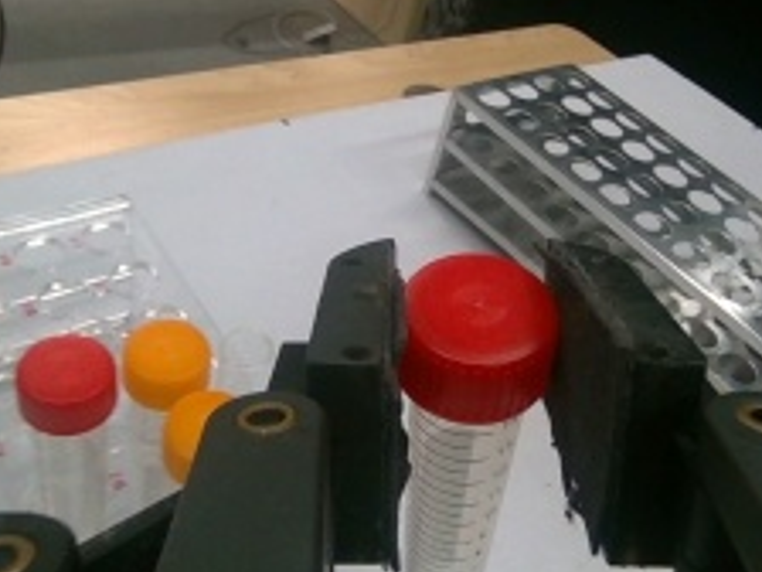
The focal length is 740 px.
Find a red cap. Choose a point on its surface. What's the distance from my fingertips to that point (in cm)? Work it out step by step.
Where the fingertips would meet: pixel (457, 342), depth ≈ 11.4 cm
Red cap: pixel (66, 383), depth ≈ 15.9 cm
Forward = object depth − fingertip depth = 15.9 − 11.4 = 4.5 cm
Right of the fingertips ≈ -8.0 cm
Down from the fingertips ≈ 1.2 cm
Total distance = √(forward² + right² + down²) = √(4.5² + (-8.0)² + 1.2²) = 9.3 cm
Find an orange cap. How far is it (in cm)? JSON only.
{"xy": [168, 348], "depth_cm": 17.7}
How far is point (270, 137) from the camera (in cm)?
46.4
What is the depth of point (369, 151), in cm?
47.7
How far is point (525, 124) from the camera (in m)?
0.400
